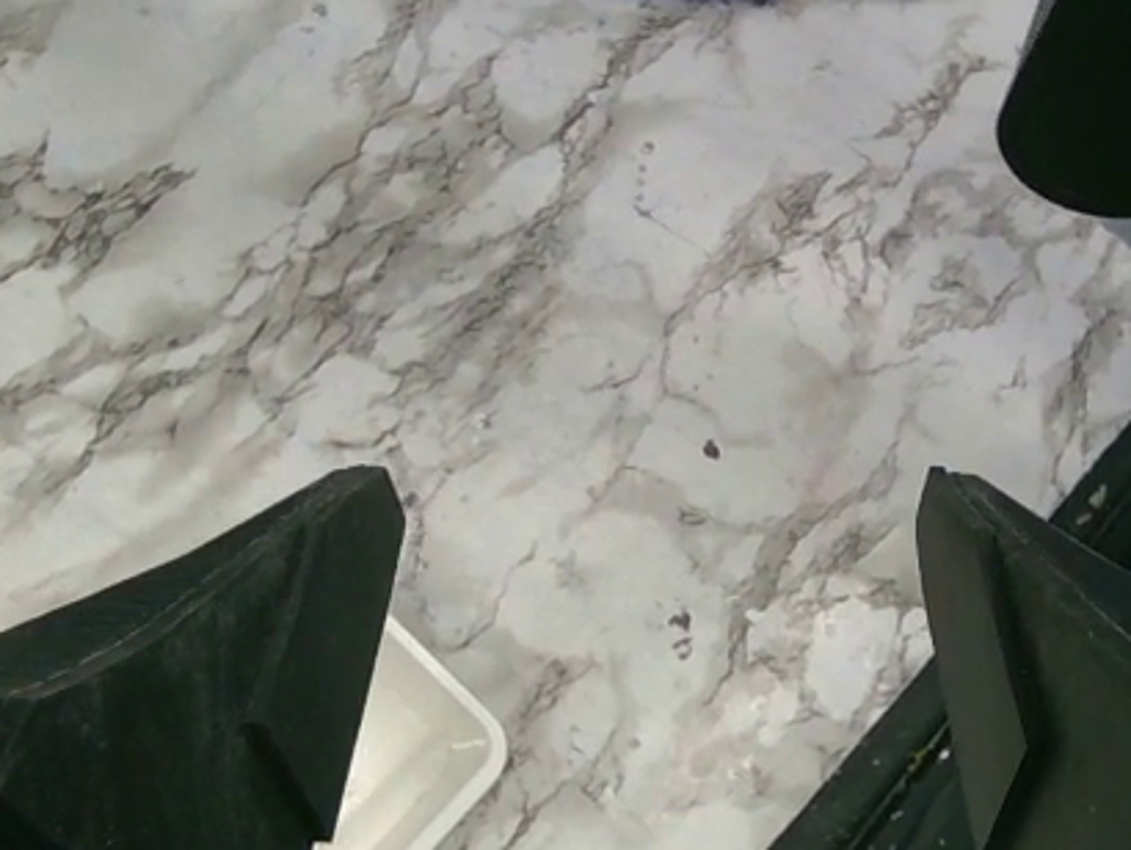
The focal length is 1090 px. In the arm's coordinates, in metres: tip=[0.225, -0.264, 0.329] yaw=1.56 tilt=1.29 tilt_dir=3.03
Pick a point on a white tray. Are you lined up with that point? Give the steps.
White tray: pixel (428, 760)
Going straight down, the gripper lands at: (446, 689)
Gap right in the image ~ -0.001 m
Gap up in the image ~ -0.021 m
Image right, in the arm's axes = (cos(yaw), sin(yaw)) = (cos(1.56), sin(1.56)) = (0.011, 1.000)
Image up, in the arm's axes = (-sin(yaw), cos(yaw)) = (-1.000, 0.011)
Move = gap right * image right + gap up * image up = -0.001 * (0.011, 1.000) + (-0.021) * (-1.000, 0.011) = (0.021, -0.001) m
Goal = tip + move = (0.225, -0.264) + (0.021, -0.001) = (0.246, -0.265) m
Distance to move = sqrt(0.021**2 + (-0.001)**2) = 0.021 m
Lined up (within 0.02 m)? 0.021 >= 0.02, so no
